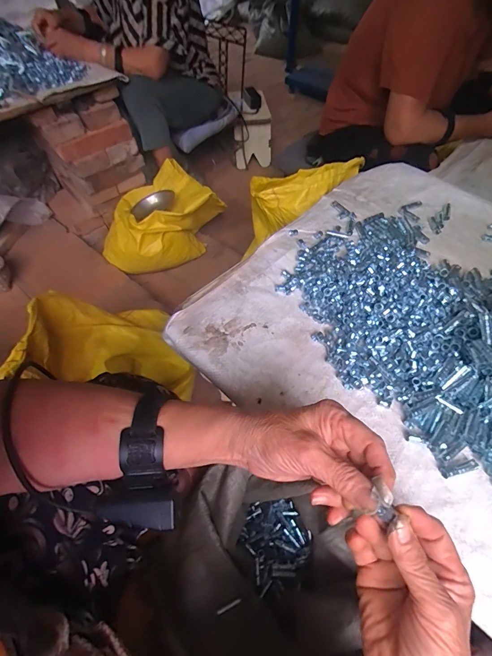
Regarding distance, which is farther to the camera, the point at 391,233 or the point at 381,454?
the point at 391,233

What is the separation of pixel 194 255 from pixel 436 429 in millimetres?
1054

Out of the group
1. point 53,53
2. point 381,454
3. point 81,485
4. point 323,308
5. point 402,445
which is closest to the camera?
point 381,454

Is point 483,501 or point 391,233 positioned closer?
point 483,501

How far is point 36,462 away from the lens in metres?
0.263

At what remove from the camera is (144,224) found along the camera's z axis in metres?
1.112

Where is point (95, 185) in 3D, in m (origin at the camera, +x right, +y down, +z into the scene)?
(-0.557, -0.527, 1.216)

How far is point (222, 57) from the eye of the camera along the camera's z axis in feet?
4.747

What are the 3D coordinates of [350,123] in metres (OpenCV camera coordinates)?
(0.331, -0.645, 1.041)

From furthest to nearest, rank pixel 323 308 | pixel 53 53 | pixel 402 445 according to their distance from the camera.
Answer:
pixel 53 53 → pixel 323 308 → pixel 402 445

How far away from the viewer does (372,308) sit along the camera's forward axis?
44.8 cm

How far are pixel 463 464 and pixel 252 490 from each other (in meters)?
0.383

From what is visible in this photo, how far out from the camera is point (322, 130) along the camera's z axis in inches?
44.16

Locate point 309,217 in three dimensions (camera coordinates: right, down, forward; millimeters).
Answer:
(118, -205, 614)

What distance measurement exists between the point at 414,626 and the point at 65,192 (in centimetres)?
164.9

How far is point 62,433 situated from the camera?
0.267 meters

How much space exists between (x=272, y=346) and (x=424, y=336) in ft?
0.643

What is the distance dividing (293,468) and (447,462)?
0.207 metres

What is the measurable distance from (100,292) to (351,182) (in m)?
0.893

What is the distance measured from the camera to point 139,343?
0.637 meters

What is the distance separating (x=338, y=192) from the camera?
26.00 inches

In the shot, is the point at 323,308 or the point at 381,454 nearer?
the point at 381,454

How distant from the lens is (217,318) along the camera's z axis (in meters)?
0.468
